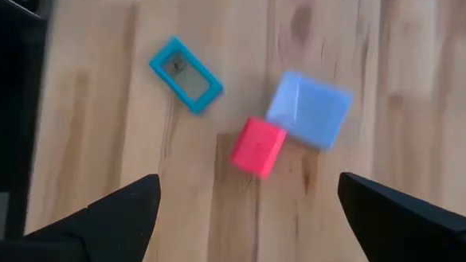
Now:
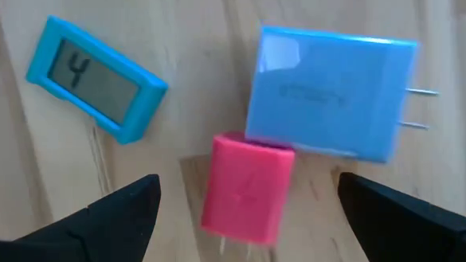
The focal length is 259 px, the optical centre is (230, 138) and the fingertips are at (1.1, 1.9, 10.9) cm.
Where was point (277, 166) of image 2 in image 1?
[276, 137]
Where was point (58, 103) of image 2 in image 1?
[155, 84]
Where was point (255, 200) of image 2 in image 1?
[261, 151]
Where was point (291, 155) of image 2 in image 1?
[284, 134]
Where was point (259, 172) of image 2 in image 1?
[266, 138]
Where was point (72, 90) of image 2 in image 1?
[172, 77]
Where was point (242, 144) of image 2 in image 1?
[262, 122]
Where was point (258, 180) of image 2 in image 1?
[265, 142]
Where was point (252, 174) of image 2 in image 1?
[263, 138]
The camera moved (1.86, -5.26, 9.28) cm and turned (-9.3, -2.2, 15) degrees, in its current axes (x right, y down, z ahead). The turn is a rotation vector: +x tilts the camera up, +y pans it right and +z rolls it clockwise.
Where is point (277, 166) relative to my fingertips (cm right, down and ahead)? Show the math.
In image 1: (276, 137)
Lens distortion: small
Without the rotation = (276, 137) rotated by (9.3, 2.2, -15) degrees = (280, 81)
Disparity in y = 81 − 166 = -85 px
Pixels from centre = 81 − 138 = -57 px
Depth = (focal length × move down − pixels from centre × move ahead) ÷ disparity = (259 × (-5.26) − (-57) × 9.28) ÷ (-85) = (-1362.34 − (-528.96)) ÷ (-85) = -833.38 ÷ (-85) = 9.8 cm
Right of the camera = (x − centre x) × depth ÷ focal length = (277 − 230) × 9.8 ÷ 259 = 1.8 cm
Down from the camera = (y − centre y) × depth ÷ focal length = (166 − 138) × 9.8 ÷ 259 = 1.1 cm
Offset = (right, down, depth) − fingertips = (1.8, 1.1, 9.8) − (1.1, 1.9, 10.9) = (0.7, -0.8, -1.1) cm
Would the fingertips close on that exact spot? maybe
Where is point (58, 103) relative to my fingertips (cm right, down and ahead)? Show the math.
In image 1: (155, 84)
Lens distortion: small
Without the rotation = (155, 84) rotated by (9.3, 2.2, -15) degrees = (145, 61)
Disparity in x = 145 − 58 = 87 px
Pixels from centre = 145 − 230 = -85 px
Depth = (focal length × move right − pixels from centre × move ahead) ÷ disparity = (259 × 1.86 − (-85) × 9.28) ÷ 87 = (481.74 − (-788.8)) ÷ 87 = 1270.54 ÷ 87 = 14.6 cm
Right of the camera = (x − centre x) × depth ÷ focal length = (58 − 230) × 14.6 ÷ 259 = -9.7 cm
Down from the camera = (y − centre y) × depth ÷ focal length = (103 − 138) × 14.6 ÷ 259 = -2.0 cm
Offset = (right, down, depth) − fingertips = (-9.7, -2.0, 14.6) − (1.1, 1.9, 10.9) = (-10.8, -3.9, 3.7) cm
Would the fingertips close on that exact spot? no
